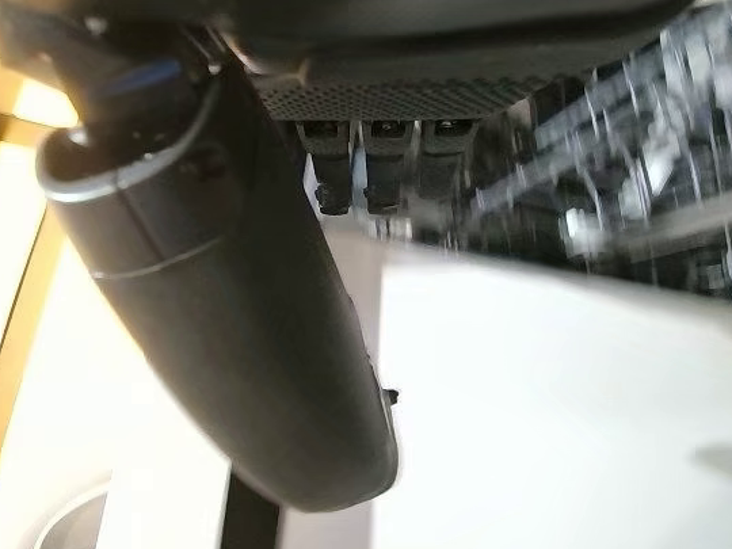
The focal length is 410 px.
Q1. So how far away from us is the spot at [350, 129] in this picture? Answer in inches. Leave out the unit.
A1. 5.1

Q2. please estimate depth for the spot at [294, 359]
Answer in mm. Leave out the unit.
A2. 62

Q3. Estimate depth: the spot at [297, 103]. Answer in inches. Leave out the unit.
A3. 3.1

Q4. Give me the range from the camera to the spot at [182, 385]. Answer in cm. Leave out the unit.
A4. 6.2

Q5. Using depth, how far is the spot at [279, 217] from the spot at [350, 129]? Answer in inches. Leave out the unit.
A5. 3.3

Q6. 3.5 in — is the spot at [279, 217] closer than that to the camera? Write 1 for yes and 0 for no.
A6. 1

